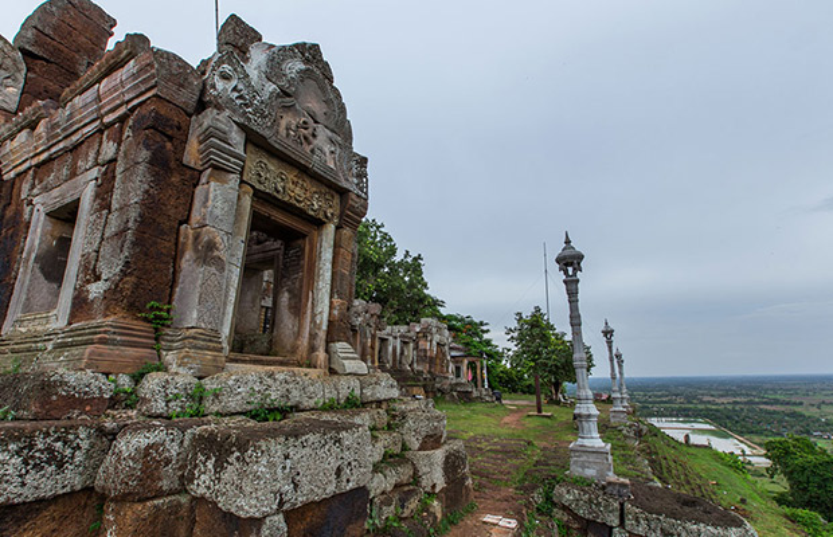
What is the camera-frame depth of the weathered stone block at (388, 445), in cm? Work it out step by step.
Opposite edges: (380, 430), (380, 461)
True size across the line of sight ≈ 30.5 cm
Apparent size = 461 − 430 = 31 px
Focal length ≈ 400 px
Depth = focal length × true size / apparent size = 400 × 30.5 / 31 = 393.5 cm
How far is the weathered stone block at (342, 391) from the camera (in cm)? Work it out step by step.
Opposite edges: (324, 389), (361, 389)
True size across the line of sight ≈ 36.8 cm
Apparent size = 361 − 324 = 37 px
Depth = focal length × true size / apparent size = 400 × 36.8 / 37 = 397.8 cm
